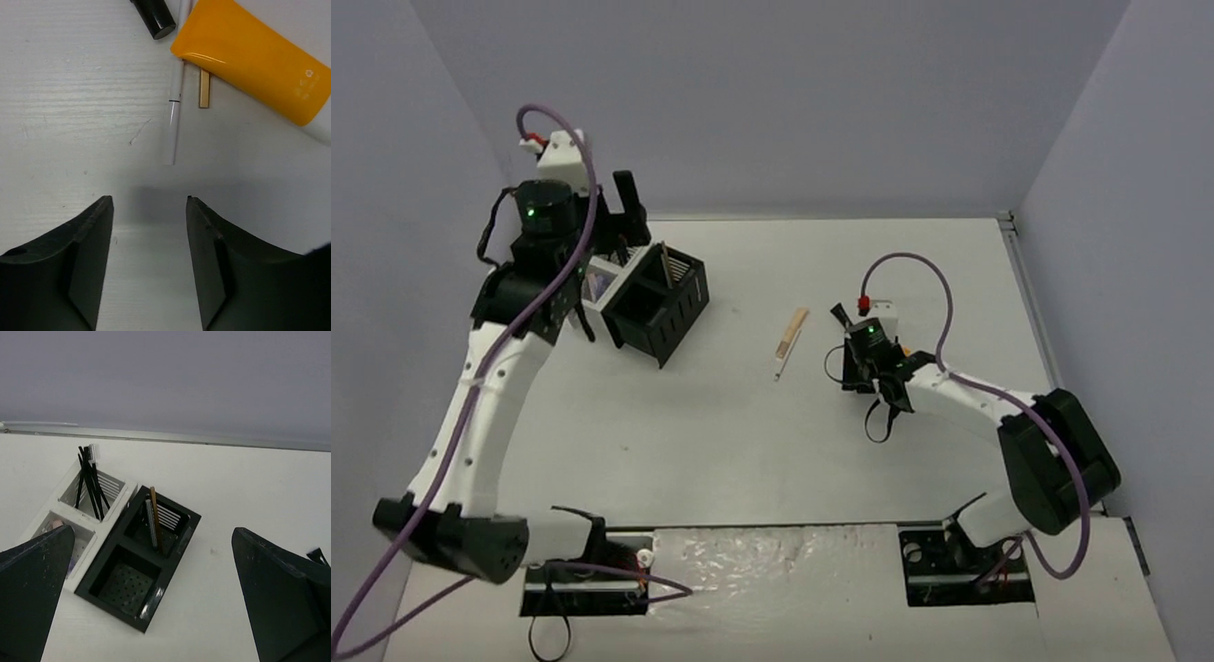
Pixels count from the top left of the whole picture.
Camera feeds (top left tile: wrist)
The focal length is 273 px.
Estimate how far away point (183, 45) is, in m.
0.150
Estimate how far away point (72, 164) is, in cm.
17.7
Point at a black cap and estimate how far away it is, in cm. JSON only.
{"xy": [152, 17], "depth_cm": 15.1}
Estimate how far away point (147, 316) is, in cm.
19.0
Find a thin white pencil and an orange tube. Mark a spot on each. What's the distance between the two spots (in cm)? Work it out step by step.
Thin white pencil: pixel (172, 103), depth ~ 16.7 cm
Orange tube: pixel (254, 66), depth ~ 14.7 cm
Gap in the image plane ~ 4.6 cm
Depth gap = 16.7 - 14.7 = 2.0 cm
Distance = sqrt(gap in the image plane**2 + depth gap**2) = sqrt(4.6**2 + 2.0**2) = 5.0 cm
